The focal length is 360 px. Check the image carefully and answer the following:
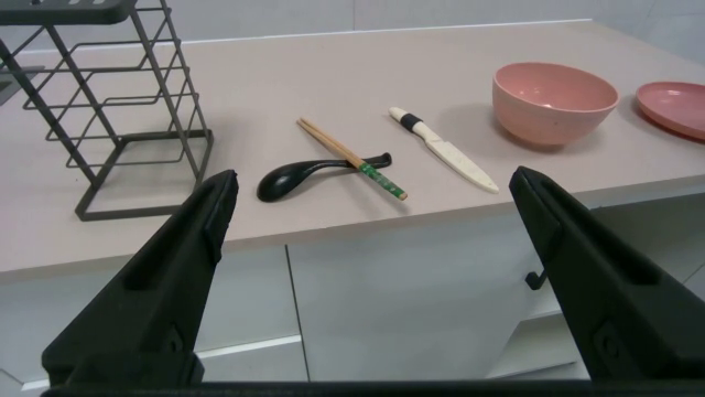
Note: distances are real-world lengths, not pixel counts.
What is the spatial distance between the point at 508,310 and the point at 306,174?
1.417 feet

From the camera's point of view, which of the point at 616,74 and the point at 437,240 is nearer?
the point at 437,240

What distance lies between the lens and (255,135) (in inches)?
19.03

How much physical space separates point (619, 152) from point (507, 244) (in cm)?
18.9

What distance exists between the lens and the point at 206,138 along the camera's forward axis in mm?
457

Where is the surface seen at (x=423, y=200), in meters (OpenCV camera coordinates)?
(0.079, -0.003, 0.389)

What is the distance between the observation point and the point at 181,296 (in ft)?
0.274

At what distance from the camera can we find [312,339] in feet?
1.732

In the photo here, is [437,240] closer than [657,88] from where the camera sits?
Yes

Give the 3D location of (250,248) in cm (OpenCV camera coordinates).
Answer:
(-9.8, 4.5, 35.2)

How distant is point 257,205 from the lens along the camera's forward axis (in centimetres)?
38.1

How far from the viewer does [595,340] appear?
0.085 m

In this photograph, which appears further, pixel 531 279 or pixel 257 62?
pixel 257 62

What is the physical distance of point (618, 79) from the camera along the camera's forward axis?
640mm

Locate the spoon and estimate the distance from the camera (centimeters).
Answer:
(303,175), 38.9 centimeters

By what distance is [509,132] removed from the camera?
49.2cm

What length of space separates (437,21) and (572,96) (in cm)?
45.5

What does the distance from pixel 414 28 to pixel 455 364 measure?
0.747 metres
